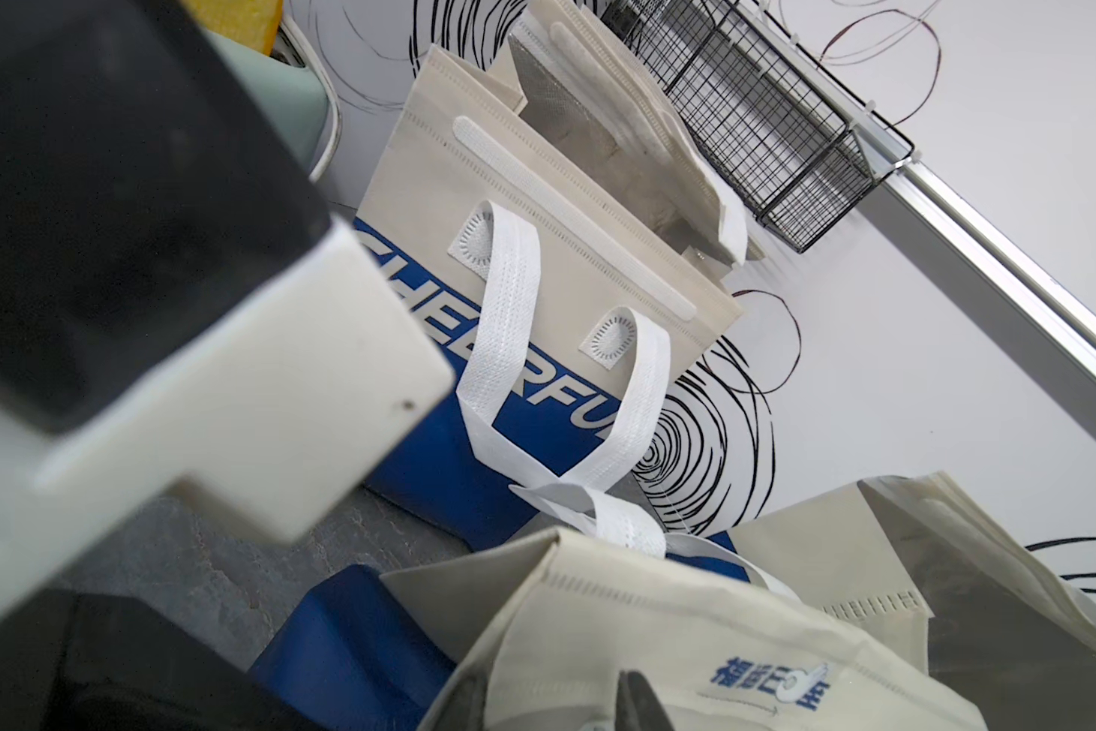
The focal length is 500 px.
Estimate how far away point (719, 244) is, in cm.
26.6
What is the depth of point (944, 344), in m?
0.50
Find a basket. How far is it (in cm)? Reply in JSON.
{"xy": [794, 140], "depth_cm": 54.3}
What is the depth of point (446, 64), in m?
0.21
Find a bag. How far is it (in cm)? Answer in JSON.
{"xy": [599, 109], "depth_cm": 29.6}
